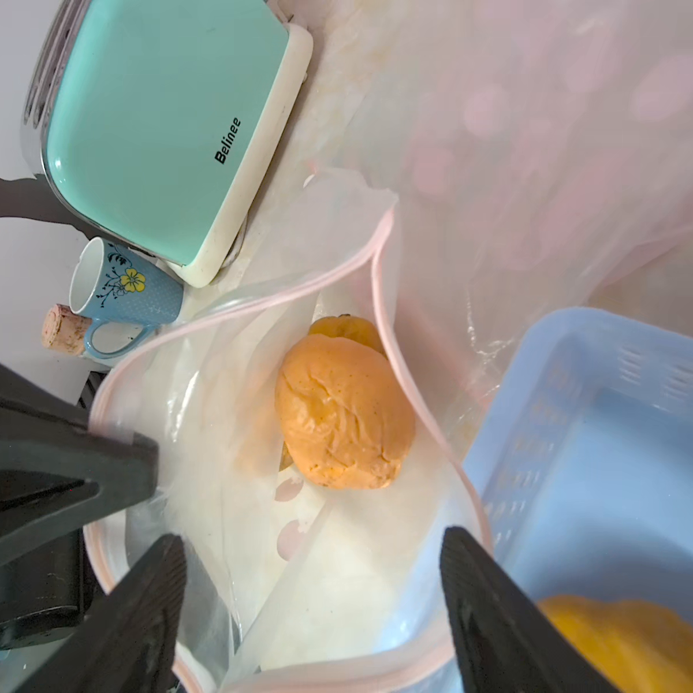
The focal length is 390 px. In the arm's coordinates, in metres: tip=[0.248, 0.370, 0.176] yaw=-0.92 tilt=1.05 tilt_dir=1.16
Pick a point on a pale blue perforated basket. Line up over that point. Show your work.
Pale blue perforated basket: pixel (674, 468)
Spot straight below the gripper: (505, 531)
Error right in the picture: about 0.075 m
Error up in the picture: about 0.026 m
Picture right, in the arm's axes = (cos(yaw), sin(yaw)) = (cos(-0.92), sin(-0.92)) = (0.606, -0.796)
Picture up, in the arm's axes = (-sin(yaw), cos(yaw)) = (0.796, 0.606)
Move = error right * picture right + error up * picture up = 0.075 * (0.606, -0.796) + 0.026 * (0.796, 0.606) = (0.066, -0.044) m
New position = tip + move = (0.248, 0.370) + (0.066, -0.044) = (0.314, 0.326) m
Distance to move = sqrt(0.066^2 + (-0.044)^2) = 0.079 m
Lined up before moving (within 0.02 m)? 0.079 >= 0.02, so no
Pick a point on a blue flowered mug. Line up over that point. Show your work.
Blue flowered mug: pixel (120, 287)
Spot straight below the gripper: (505, 531)
Error right in the picture: about -0.320 m
Error up in the picture: about 0.209 m
Picture right, in the arm's axes = (cos(yaw), sin(yaw)) = (cos(-0.92), sin(-0.92)) = (0.606, -0.796)
Picture up, in the arm's axes = (-sin(yaw), cos(yaw)) = (0.796, 0.606)
Move = error right * picture right + error up * picture up = -0.320 * (0.606, -0.796) + 0.209 * (0.796, 0.606) = (-0.028, 0.381) m
New position = tip + move = (0.248, 0.370) + (-0.028, 0.381) = (0.220, 0.751) m
Distance to move = sqrt((-0.028)^2 + 0.381^2) = 0.382 m
Lined up before moving (within 0.02 m)? 0.382 >= 0.02, so no
